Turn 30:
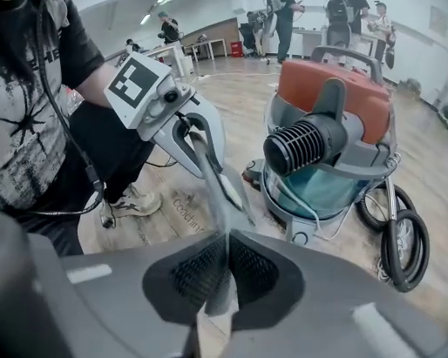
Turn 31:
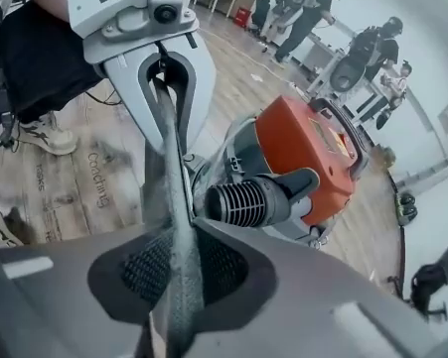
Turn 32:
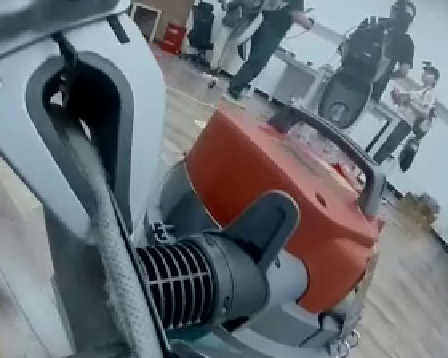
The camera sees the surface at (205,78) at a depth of 3.047 meters.
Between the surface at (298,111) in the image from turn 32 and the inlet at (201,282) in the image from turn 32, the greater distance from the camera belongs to the surface at (298,111) in the image from turn 32.
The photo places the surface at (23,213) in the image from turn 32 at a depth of 0.451 meters.
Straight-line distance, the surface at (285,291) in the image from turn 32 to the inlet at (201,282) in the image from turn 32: 0.073 meters.
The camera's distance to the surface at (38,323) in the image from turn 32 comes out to 0.298 meters.
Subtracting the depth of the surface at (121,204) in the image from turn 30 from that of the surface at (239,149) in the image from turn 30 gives 0.209 meters.
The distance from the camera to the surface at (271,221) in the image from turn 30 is 0.446 meters.
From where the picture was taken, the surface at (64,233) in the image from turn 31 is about 0.286 meters away.
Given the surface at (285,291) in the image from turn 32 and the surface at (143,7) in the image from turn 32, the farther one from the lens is the surface at (143,7) in the image from turn 32.
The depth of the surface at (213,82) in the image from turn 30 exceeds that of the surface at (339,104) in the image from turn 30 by 1.406 meters.
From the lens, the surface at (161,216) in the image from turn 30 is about 0.519 meters away.
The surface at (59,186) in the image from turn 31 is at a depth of 0.304 meters.
